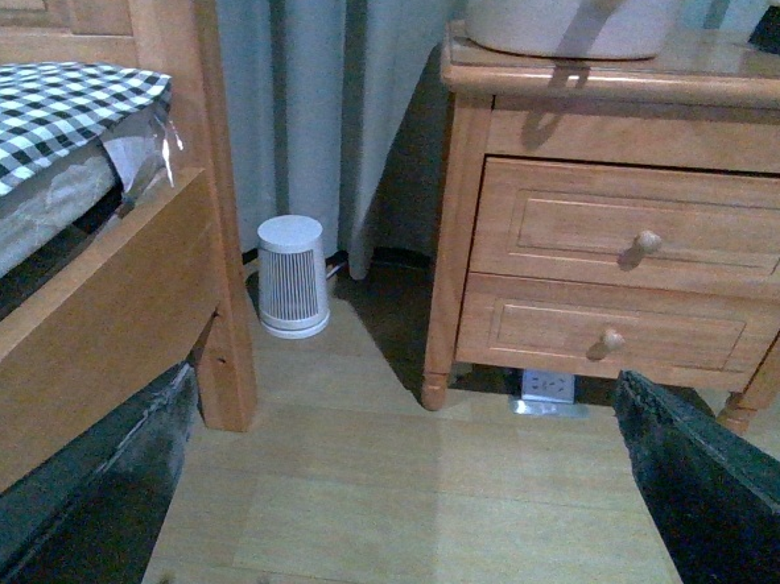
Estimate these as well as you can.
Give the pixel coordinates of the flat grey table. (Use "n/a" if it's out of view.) n/a
